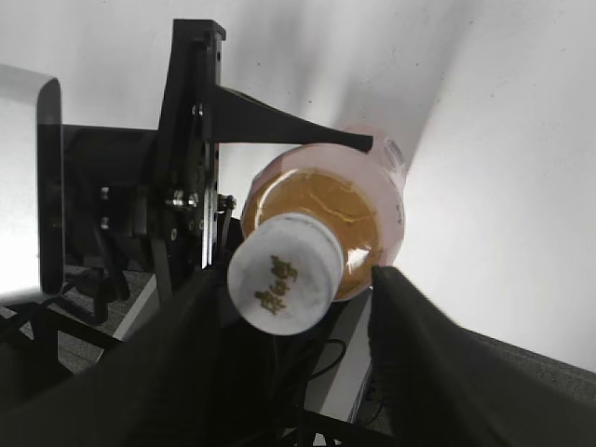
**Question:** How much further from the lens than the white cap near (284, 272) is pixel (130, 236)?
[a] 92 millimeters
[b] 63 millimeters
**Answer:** b

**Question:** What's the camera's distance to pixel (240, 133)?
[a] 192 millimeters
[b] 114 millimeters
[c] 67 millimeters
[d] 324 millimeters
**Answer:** a

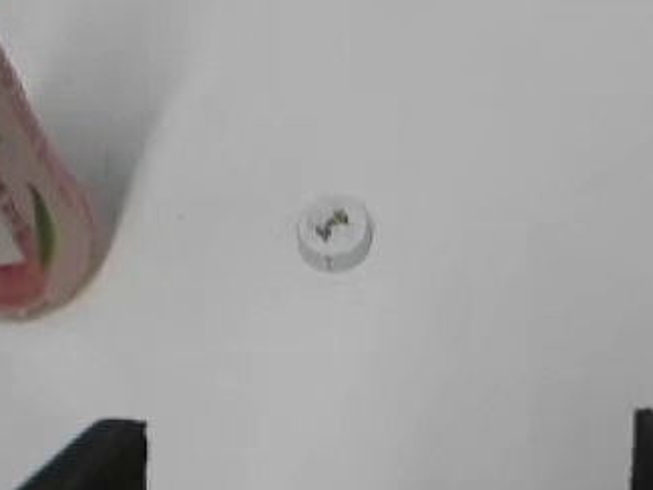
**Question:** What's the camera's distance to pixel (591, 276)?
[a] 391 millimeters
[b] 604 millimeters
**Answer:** a

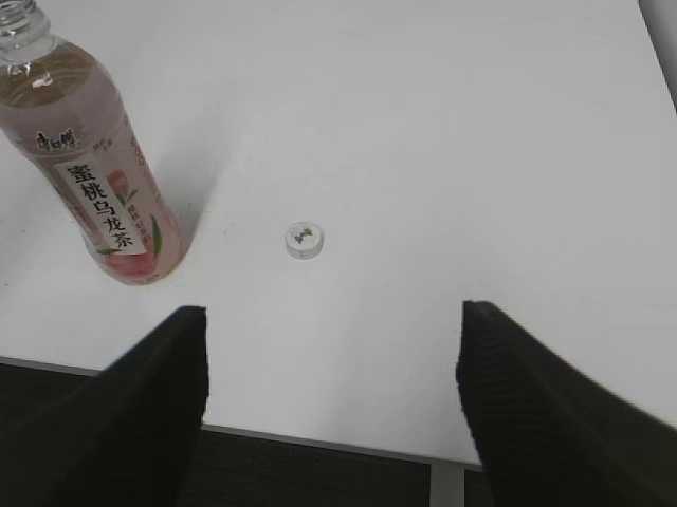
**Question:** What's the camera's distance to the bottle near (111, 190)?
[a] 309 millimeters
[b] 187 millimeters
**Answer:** a

